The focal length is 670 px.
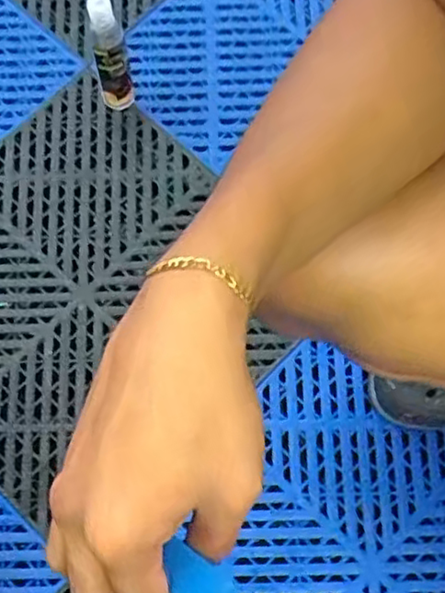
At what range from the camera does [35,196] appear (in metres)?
0.747

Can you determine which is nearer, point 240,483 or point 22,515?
point 240,483

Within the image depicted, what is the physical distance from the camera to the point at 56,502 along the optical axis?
25.4cm

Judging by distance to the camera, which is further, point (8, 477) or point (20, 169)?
point (20, 169)

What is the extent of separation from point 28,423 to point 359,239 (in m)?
0.431

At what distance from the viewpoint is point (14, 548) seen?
0.608m

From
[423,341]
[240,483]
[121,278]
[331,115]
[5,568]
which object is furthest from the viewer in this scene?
[121,278]

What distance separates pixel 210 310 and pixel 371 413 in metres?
0.462

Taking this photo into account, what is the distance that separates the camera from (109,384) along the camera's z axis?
25.1 centimetres

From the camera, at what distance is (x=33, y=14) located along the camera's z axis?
33.18 inches

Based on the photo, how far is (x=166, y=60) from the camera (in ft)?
2.712

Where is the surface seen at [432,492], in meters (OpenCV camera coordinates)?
(0.204, 0.192, 0.639)

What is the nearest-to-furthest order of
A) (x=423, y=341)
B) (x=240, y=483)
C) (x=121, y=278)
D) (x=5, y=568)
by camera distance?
(x=240, y=483) → (x=423, y=341) → (x=5, y=568) → (x=121, y=278)

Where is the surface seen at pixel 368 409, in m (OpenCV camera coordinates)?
(0.146, 0.116, 0.671)

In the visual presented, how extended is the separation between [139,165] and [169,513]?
579 mm

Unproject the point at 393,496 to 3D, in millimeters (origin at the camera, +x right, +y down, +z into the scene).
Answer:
(166, 196, 638)

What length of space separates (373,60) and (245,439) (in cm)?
18.8

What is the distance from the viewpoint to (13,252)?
0.722m

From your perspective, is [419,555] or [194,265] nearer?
[194,265]

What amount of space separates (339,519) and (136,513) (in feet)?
1.457

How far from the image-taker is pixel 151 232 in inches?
29.07

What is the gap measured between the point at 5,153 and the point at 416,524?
1.924 ft

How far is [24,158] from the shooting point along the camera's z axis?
0.767 m
